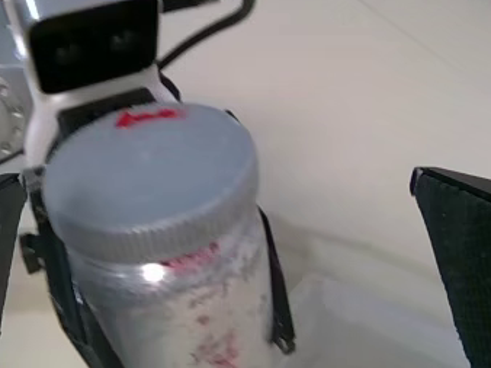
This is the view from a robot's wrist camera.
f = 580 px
**Do you know how wide the grey ribbed lid is in centimeters? Return JSON.**
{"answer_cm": 5.1}

